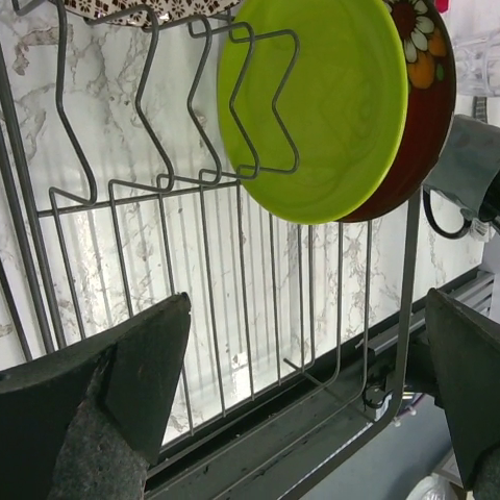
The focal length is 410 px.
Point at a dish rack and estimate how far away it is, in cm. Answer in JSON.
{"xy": [93, 245], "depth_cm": 25.9}
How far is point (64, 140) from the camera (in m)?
0.234
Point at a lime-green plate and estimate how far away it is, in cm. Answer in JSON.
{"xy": [343, 98], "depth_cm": 23.9}
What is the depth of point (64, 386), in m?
0.074
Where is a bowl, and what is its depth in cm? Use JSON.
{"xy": [417, 20], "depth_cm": 22.8}
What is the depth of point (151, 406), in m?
0.113
